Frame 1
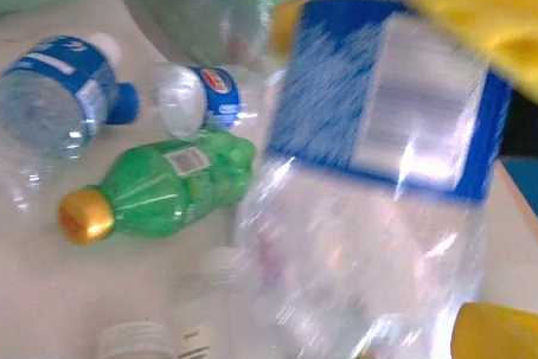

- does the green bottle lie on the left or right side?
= left
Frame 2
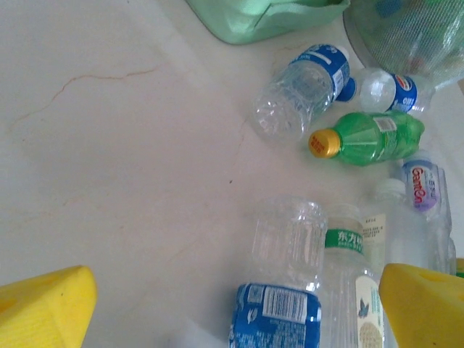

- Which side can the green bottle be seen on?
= right
